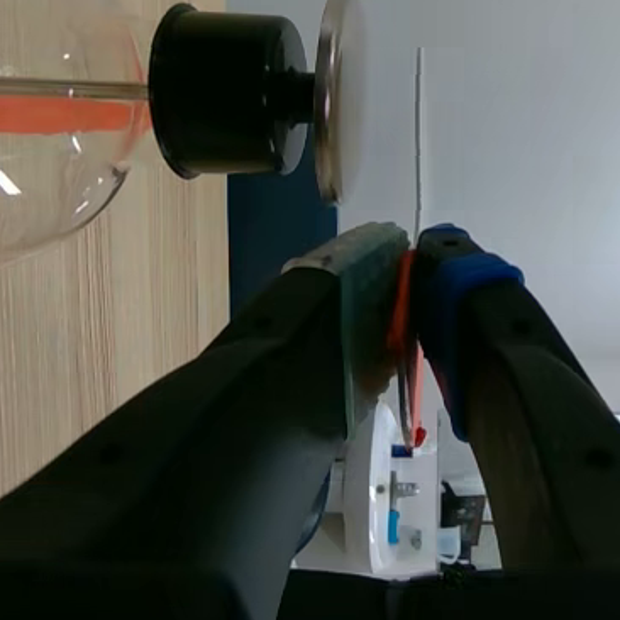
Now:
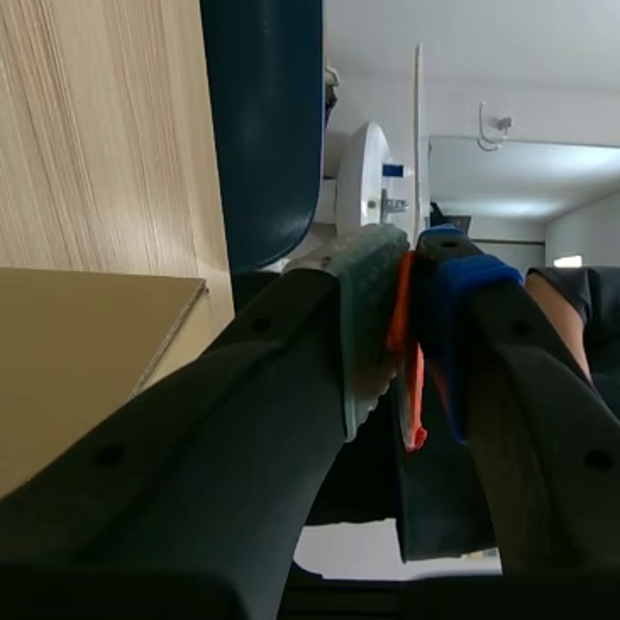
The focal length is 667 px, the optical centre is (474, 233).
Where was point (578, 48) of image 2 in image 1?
[577, 318]
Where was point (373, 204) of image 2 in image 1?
[382, 488]
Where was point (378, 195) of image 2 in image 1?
[387, 478]
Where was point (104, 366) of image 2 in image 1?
out of view
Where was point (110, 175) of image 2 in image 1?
hidden
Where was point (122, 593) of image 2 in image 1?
on the gripper
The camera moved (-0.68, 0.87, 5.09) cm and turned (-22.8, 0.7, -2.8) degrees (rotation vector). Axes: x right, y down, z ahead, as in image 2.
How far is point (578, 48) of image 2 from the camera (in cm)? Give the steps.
Match in image 1: (577, 318)
Lens distortion: small
Without the rotation = (577, 318) rotated by (22.8, -0.7, 2.8) degrees = (574, 53)
Disparity in y = 53 - 48 = 5 px, too small to triangulate
Estimated depth ~ 236.0 cm
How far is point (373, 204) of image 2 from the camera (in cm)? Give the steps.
Match in image 1: (382, 488)
Lens distortion: small
Without the rotation = (382, 488) rotated by (22.8, -0.7, 2.8) degrees = (374, 207)
Disparity in y = 207 - 204 = 3 px, too small to triangulate
Estimated depth ~ 252.4 cm
